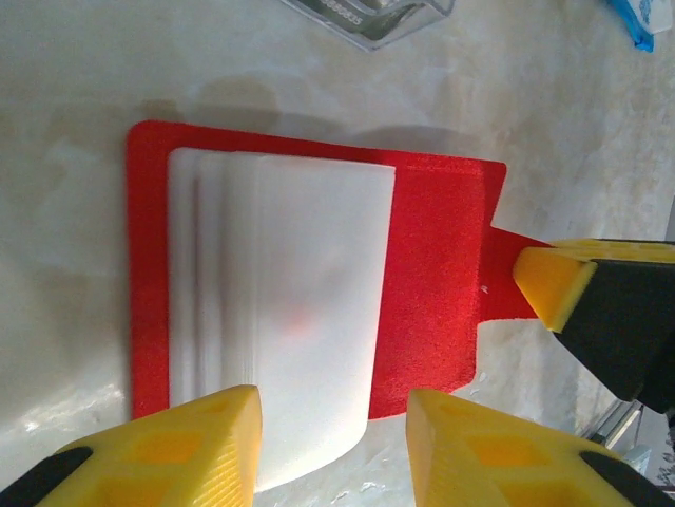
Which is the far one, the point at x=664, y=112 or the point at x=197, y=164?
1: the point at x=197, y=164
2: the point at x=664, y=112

2

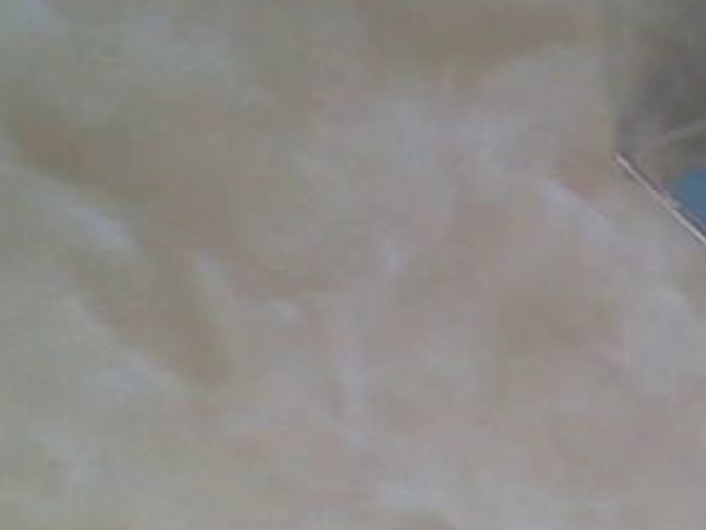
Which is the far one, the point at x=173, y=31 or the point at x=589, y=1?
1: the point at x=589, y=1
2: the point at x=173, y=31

1

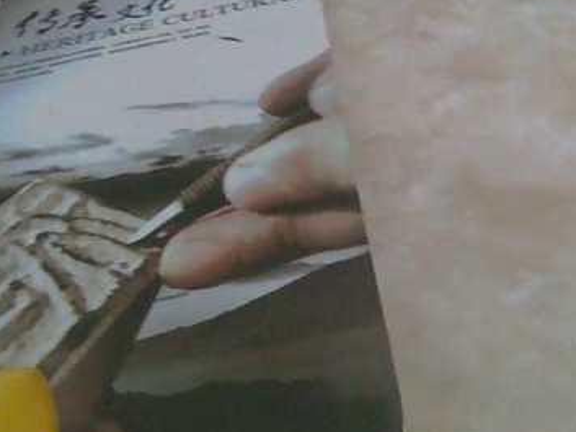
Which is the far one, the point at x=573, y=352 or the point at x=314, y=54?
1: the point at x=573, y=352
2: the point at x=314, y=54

2

